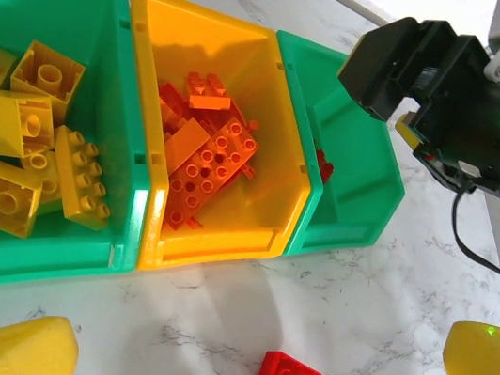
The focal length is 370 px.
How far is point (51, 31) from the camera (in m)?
0.24
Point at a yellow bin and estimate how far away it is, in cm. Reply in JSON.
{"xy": [183, 38], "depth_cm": 27.4}
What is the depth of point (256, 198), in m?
0.32
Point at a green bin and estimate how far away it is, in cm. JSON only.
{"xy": [348, 210], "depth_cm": 38.8}
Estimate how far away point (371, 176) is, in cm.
36.3
